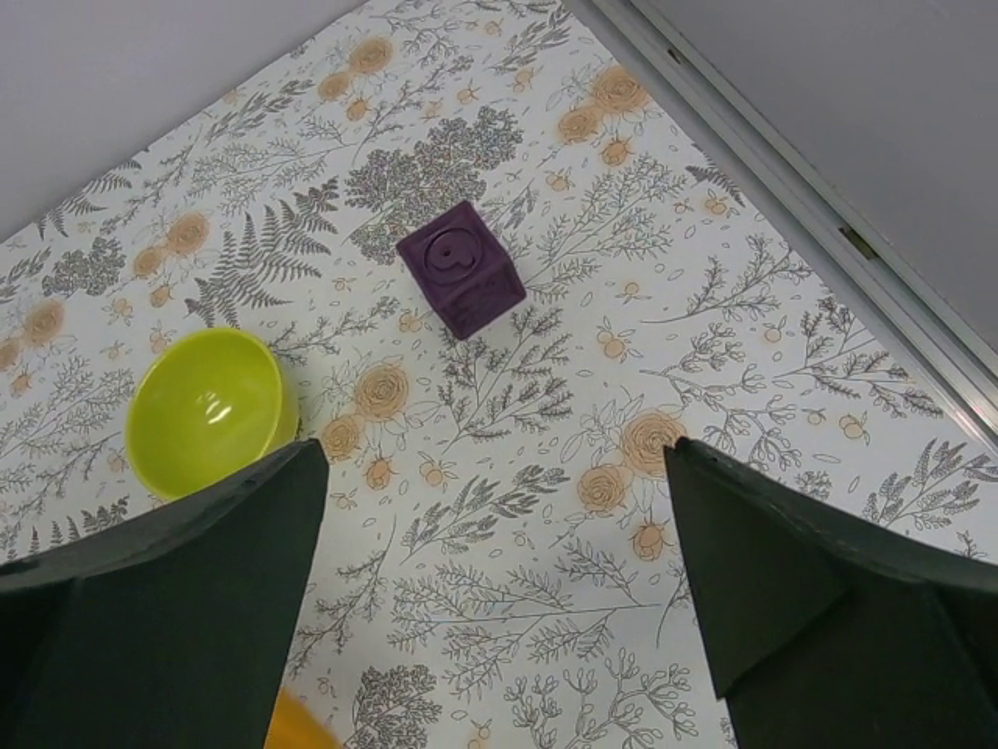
Could a parallel gripper set to 3 inches close around the purple block?
=> yes
Tell me the distance from the viewpoint to the purple block. (in inches)
=> 14.4 inches
